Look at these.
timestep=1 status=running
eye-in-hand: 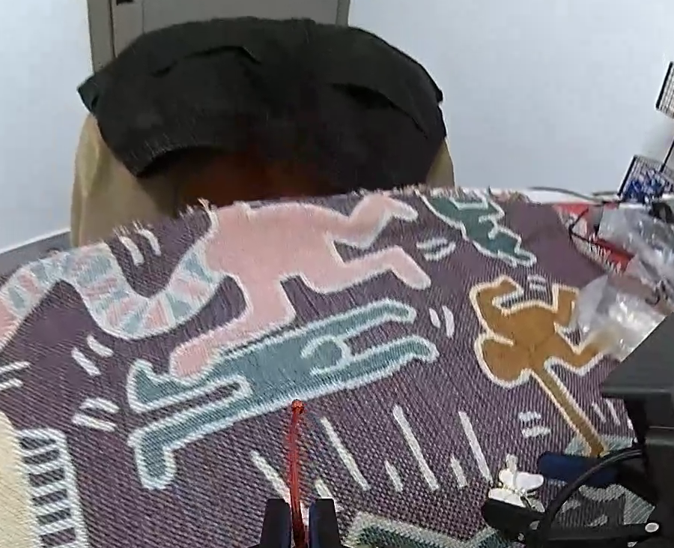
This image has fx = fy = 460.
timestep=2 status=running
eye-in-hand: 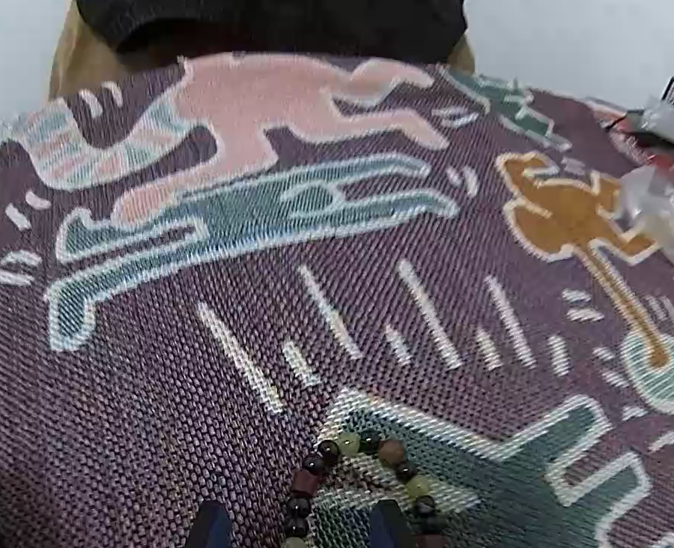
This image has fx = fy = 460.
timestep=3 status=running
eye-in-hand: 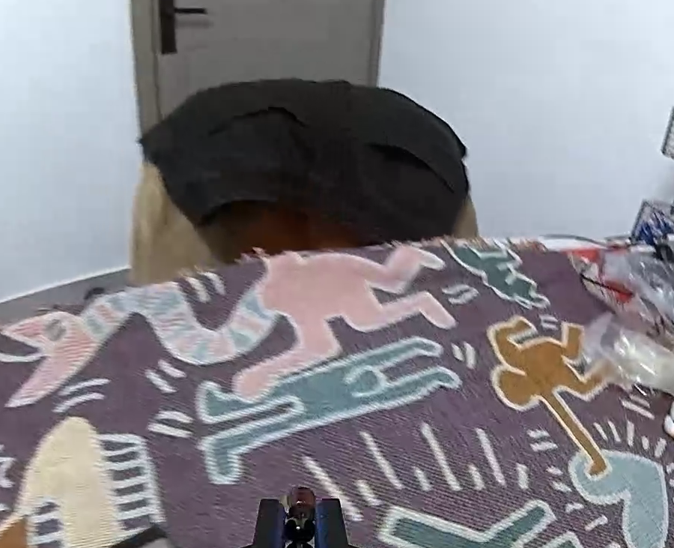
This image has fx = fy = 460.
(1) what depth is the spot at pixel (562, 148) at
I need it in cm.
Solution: about 104.5 cm
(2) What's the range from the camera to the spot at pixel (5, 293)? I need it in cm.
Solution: about 146.1 cm
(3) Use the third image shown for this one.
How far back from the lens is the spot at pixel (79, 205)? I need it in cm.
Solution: about 147.0 cm
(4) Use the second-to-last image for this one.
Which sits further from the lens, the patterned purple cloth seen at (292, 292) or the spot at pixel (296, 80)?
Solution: the spot at pixel (296, 80)
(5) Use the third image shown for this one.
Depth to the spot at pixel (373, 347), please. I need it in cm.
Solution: about 41.3 cm
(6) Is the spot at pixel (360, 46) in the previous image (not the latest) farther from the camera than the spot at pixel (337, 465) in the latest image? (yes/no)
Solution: yes
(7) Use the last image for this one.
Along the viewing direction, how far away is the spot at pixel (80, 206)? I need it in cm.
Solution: about 147.4 cm
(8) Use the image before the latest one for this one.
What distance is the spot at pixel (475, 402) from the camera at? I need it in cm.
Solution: about 17.6 cm
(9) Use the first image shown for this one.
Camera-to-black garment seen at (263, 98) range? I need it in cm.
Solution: about 55.9 cm
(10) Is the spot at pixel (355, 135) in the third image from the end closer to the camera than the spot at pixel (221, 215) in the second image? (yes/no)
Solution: no
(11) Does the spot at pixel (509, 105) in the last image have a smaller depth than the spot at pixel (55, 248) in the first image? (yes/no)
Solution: yes
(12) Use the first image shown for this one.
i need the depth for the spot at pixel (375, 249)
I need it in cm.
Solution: about 42.8 cm
